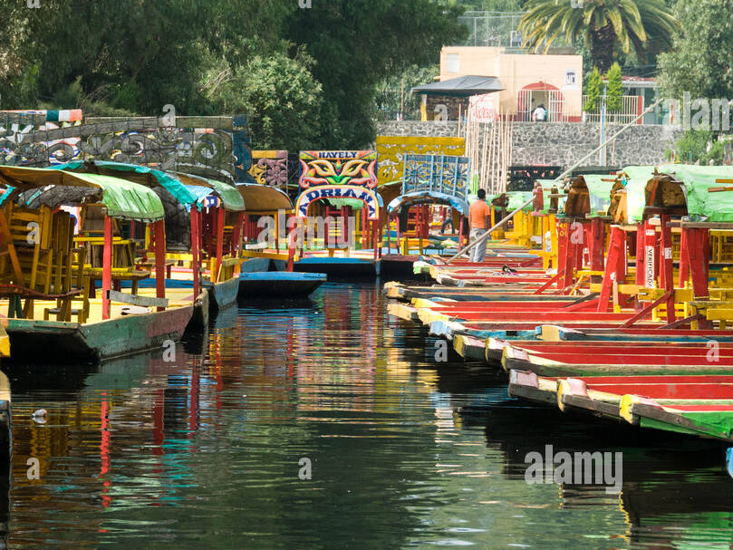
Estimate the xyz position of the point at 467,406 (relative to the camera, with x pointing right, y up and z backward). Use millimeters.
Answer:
(1076, -1408, -17052)

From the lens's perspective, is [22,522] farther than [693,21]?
No

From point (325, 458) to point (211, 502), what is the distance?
2.12 m

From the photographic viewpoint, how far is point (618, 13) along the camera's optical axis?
79.0 metres

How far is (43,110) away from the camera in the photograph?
29.9 meters

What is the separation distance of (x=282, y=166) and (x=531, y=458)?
3097cm

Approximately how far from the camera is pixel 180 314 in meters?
22.8

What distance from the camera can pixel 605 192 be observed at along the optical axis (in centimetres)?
2203

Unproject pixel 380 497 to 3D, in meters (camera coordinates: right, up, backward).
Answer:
(0.11, -1.64, -11.68)

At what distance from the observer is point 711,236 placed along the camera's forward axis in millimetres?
20937

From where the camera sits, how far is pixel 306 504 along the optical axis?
11.4 metres

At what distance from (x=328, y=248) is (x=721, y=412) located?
32.1 metres

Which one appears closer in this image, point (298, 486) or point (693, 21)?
point (298, 486)

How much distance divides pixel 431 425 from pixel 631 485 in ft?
11.7

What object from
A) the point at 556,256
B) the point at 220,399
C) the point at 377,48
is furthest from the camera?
the point at 377,48

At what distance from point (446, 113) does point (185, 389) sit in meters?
58.2

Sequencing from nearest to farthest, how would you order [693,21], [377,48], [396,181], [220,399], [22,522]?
[22,522] < [220,399] < [396,181] < [377,48] < [693,21]

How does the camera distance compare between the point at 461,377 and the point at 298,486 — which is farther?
the point at 461,377

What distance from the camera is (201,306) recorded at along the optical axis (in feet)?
80.7

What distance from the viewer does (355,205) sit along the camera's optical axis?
141 feet

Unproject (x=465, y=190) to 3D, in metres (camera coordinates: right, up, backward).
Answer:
(2.68, 2.29, -43.17)

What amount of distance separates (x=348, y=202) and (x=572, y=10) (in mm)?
40877

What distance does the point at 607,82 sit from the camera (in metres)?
73.0
